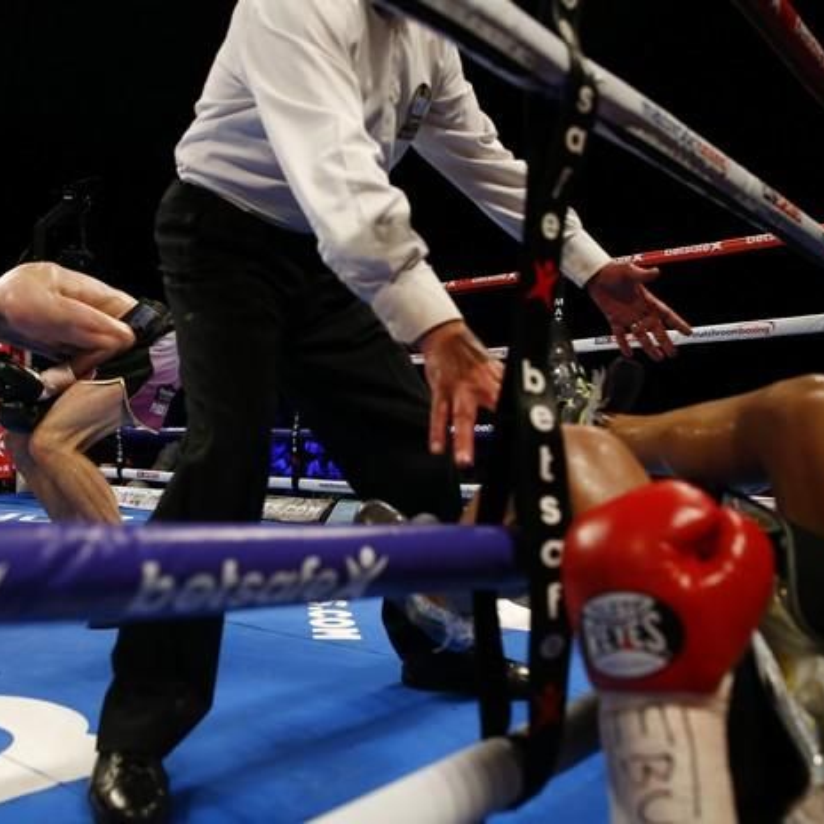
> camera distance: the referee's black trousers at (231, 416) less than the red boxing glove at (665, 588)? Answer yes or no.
No
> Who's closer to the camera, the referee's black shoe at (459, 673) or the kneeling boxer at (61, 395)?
referee's black shoe
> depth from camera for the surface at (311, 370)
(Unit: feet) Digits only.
5.2
